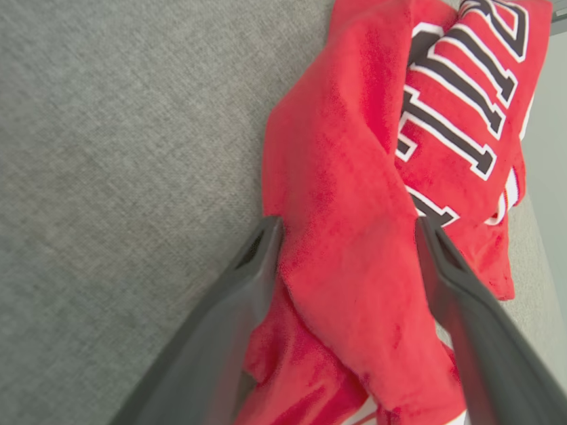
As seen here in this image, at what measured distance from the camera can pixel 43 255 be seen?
3.31 inches

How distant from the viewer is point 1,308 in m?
0.08

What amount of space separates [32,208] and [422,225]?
96 millimetres

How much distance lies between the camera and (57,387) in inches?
3.34

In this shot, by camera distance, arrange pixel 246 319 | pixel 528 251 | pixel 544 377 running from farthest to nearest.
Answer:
pixel 528 251 > pixel 246 319 > pixel 544 377

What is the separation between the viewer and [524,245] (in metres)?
0.21

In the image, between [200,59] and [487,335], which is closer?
[487,335]

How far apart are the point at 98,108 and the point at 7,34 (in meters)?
0.02

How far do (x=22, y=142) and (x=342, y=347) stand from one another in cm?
9.6

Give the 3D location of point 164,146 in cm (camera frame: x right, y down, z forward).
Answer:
(-3.2, -1.8, 9.6)

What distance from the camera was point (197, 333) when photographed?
0.07 meters

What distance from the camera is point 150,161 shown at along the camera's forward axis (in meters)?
0.10

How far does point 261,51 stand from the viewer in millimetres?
111

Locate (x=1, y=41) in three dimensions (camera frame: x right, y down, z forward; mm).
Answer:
(-64, -39, 82)

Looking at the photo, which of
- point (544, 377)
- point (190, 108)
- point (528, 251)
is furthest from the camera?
point (528, 251)

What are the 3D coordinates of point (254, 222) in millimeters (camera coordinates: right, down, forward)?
(-9, 3, 108)

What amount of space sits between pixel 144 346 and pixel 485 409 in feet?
0.27

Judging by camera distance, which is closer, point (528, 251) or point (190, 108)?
point (190, 108)

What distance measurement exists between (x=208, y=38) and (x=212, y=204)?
0.164ft

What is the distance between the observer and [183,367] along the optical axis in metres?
0.06

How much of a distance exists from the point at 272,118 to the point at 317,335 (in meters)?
0.07

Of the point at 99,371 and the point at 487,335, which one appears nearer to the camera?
the point at 487,335

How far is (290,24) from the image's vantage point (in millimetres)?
116
